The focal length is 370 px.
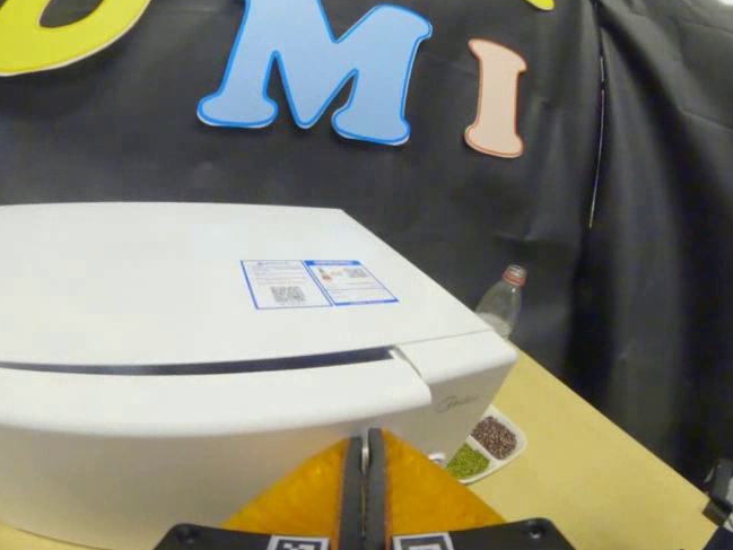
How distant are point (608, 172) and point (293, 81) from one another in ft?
2.721

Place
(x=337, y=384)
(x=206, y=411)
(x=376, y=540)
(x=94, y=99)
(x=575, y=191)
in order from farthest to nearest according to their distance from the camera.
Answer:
(x=575, y=191) > (x=94, y=99) > (x=337, y=384) > (x=206, y=411) > (x=376, y=540)

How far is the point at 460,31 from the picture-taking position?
0.538 meters

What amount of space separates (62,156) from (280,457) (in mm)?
493

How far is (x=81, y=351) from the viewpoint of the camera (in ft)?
0.356

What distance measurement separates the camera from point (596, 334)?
874 millimetres

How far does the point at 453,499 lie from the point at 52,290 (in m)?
0.204

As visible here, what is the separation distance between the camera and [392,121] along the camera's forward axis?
55.6 cm

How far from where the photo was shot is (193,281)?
180mm

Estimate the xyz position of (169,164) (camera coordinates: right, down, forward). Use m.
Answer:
(-0.268, -0.173, 0.422)

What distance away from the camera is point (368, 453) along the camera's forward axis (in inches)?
4.77

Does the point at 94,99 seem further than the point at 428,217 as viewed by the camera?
No

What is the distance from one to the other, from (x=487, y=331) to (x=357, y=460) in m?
0.121

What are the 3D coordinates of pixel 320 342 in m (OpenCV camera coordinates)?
(-0.021, 0.035, 0.160)

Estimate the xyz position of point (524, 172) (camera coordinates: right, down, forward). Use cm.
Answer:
(36.2, -26.6, 73.9)

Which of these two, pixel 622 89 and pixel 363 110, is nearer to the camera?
pixel 363 110

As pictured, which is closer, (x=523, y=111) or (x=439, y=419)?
(x=439, y=419)

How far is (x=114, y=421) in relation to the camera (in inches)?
3.59

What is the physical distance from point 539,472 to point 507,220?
58.6 centimetres

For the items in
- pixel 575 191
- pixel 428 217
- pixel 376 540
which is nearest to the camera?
pixel 376 540

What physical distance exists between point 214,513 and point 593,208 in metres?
1.062

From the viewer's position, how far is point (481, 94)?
0.620 meters

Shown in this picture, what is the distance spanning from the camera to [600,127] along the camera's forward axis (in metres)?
0.773
